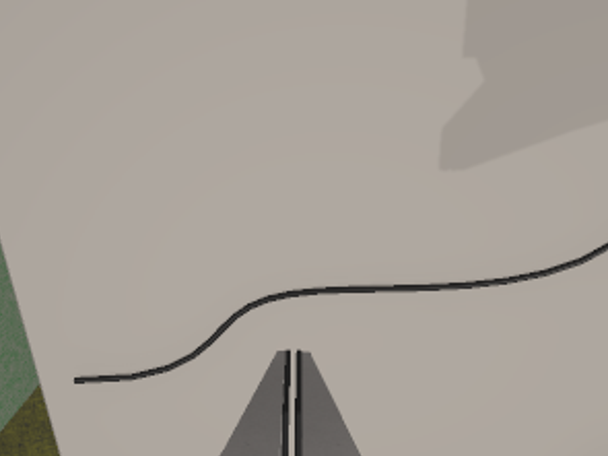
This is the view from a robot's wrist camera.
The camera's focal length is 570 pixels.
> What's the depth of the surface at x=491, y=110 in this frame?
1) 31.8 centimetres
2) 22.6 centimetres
1)
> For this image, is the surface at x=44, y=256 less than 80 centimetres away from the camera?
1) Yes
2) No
1)
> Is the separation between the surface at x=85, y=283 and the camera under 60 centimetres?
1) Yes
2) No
1)
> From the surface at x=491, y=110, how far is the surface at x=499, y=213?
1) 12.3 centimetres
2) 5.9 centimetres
2)
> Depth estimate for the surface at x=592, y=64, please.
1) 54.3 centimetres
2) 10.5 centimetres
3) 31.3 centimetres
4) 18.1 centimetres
3)
